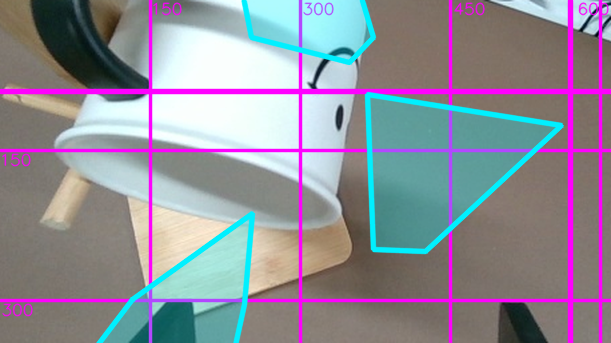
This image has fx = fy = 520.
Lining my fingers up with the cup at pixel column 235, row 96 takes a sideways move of 3.1 cm to the left.
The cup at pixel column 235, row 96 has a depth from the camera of 14.7 cm.
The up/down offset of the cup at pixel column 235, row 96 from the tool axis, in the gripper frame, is 7.4 cm up.
